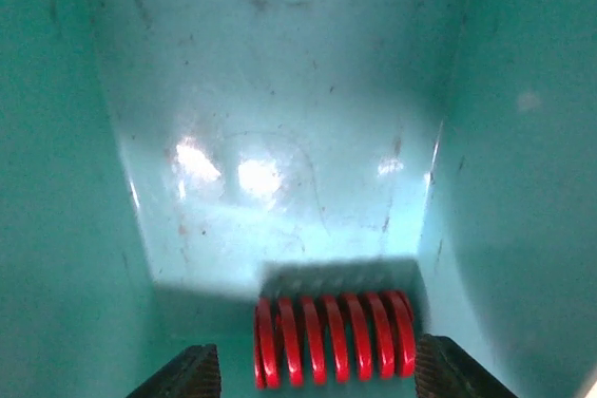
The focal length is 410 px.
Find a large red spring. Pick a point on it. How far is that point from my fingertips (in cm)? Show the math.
Where the fingertips would meet: at (310, 359), depth ~ 9.6 cm
Large red spring: at (333, 338), depth ~ 13.8 cm
Ahead = object depth - fingertip depth = 13.8 - 9.6 = 4.2 cm
Right of the fingertips ~ 0.8 cm
Down from the fingertips ~ 0.8 cm
Straight-line distance = sqrt(ahead**2 + right**2 + down**2) = sqrt(4.2**2 + 0.8**2 + 0.8**2) = 4.3 cm
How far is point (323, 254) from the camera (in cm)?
13.9
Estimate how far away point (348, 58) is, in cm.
10.5
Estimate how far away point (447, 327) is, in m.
0.12
